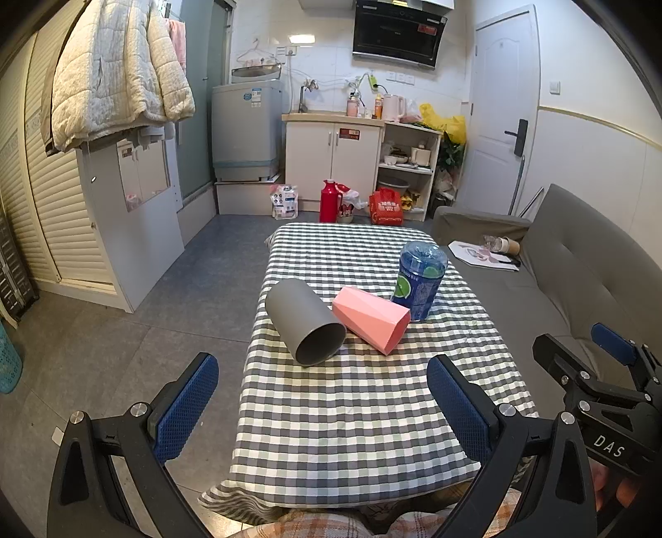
Prompt: Answer this for the image: the spot at pixel (x=286, y=470) closer to the camera than the spot at pixel (x=460, y=108)? (Y/N)
Response: Y

Prompt: Answer this for the image: the spot at pixel (x=344, y=238) closer to the camera than the spot at pixel (x=236, y=226)? (Y/N)
Response: Y

Prompt: Answer this for the image: the spot at pixel (x=194, y=278) closer to the camera than the spot at pixel (x=297, y=280)? (Y/N)
Response: N

Prompt: Estimate how far from the lens the spot at pixel (x=455, y=279) is. Use a full sentence.
Response: The spot at pixel (x=455, y=279) has a depth from the camera of 47.6cm.

Prompt: Between the spot at pixel (x=194, y=278) and the spot at pixel (x=236, y=226), what's the distance? Use a full sentence.
Response: The spot at pixel (x=236, y=226) lies at a distance from the spot at pixel (x=194, y=278) of about 66.9cm.

